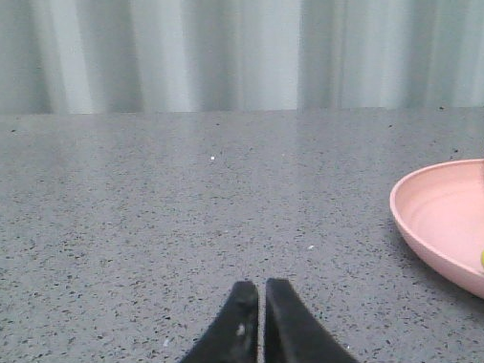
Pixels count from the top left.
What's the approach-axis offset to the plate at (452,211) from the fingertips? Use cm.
~22.8 centimeters.
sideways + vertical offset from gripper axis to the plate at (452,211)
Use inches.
Right 5.8 inches, then down 2.3 inches.
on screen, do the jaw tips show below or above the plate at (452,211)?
Below.
